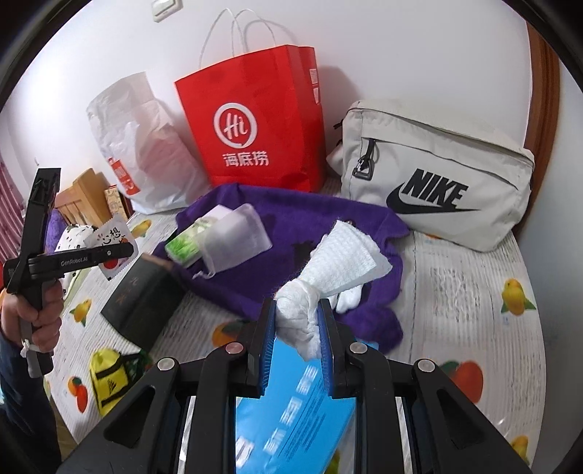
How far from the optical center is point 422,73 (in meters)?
0.27

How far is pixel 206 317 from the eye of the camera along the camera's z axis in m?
0.27

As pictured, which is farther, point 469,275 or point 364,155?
point 364,155

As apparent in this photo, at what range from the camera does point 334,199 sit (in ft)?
1.13

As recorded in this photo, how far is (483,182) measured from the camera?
0.22 meters

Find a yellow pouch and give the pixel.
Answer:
[108, 379]

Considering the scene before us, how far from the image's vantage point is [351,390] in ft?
0.21

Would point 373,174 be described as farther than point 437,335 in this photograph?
Yes

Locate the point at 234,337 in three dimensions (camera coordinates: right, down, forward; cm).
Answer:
(-7.4, 10.6, 24.6)

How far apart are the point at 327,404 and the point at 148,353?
24.9 cm

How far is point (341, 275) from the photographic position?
120mm

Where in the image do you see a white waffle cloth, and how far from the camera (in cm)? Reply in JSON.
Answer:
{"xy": [343, 255], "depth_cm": 12.4}

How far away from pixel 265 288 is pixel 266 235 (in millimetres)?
92

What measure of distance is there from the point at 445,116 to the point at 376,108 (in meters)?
0.11

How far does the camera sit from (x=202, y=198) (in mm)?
404

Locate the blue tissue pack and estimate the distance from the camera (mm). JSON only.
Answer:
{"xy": [292, 401], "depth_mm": 142}

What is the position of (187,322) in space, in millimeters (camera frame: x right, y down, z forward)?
(-147, 101, 267)

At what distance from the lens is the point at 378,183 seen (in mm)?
304

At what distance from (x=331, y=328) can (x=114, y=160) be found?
50.7 centimetres

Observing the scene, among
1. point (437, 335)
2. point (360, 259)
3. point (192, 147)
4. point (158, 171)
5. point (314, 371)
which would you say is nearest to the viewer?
point (360, 259)
